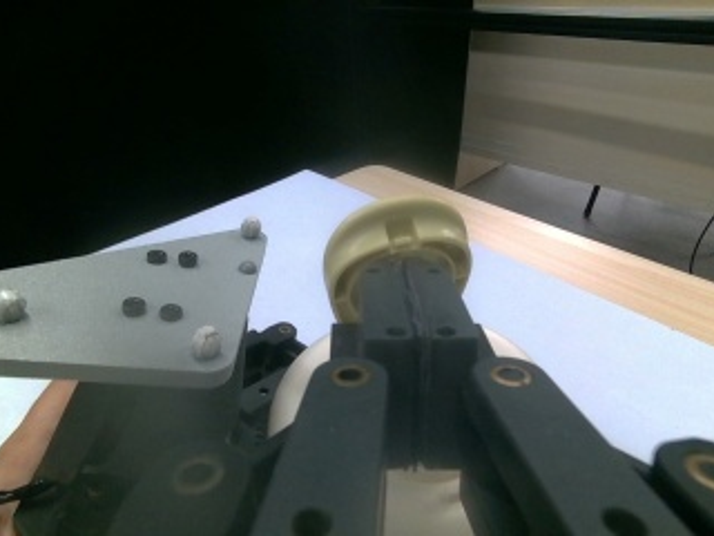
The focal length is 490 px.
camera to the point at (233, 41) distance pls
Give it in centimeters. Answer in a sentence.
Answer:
Seen from the camera, the point at (233, 41) lies at a depth of 79.3 centimeters.
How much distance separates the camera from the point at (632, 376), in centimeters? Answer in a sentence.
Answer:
The point at (632, 376) is at a depth of 27.1 centimeters.
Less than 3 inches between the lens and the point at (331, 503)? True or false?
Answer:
true
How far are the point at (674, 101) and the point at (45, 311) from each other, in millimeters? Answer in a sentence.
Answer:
From the point at (674, 101) to the point at (45, 311) it is 1432 millimeters.
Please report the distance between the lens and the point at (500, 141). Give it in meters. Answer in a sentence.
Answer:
The camera sees the point at (500, 141) at a depth of 1.597 meters.
